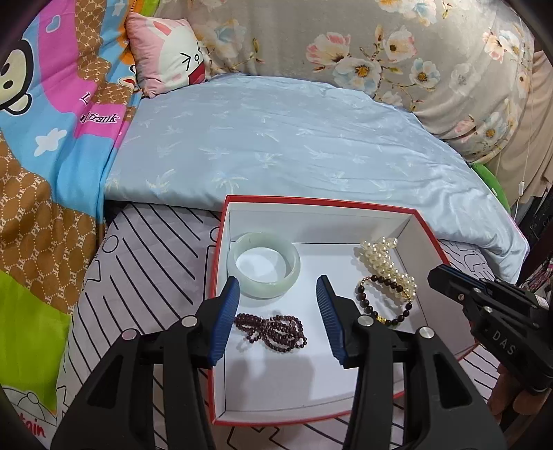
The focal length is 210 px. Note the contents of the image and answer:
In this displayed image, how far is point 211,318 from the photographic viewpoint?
8.0cm

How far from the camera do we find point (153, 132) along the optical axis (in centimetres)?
32.1

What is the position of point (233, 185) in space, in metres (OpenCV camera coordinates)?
(-0.052, -0.047, 0.246)

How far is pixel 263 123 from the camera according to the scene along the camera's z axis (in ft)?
1.32

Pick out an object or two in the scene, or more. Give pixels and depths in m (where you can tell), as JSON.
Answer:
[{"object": "light blue quilt", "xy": [294, 145], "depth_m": 0.346}, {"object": "pale green jade bangle", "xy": [264, 270]}, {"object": "dark purple bead strand", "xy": [273, 327]}, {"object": "pink rabbit pillow", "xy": [169, 52]}, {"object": "red-rimmed white box", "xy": [346, 205], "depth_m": 0.216}, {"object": "dark bead bracelet", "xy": [384, 299]}]

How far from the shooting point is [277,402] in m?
0.13

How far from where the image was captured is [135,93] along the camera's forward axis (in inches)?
17.39

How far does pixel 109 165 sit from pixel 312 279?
1.053 feet

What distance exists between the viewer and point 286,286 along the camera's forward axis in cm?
19.2

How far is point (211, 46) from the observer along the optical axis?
0.65 metres

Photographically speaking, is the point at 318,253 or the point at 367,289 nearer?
the point at 367,289

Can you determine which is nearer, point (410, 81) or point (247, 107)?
point (247, 107)

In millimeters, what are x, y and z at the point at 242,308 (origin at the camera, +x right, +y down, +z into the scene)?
(-32, 77, 183)

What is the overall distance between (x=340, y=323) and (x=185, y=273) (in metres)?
0.17

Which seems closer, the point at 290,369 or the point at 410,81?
the point at 290,369

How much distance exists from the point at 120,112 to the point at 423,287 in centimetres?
57.6

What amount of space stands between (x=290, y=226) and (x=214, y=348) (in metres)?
0.17

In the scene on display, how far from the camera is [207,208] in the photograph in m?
0.24
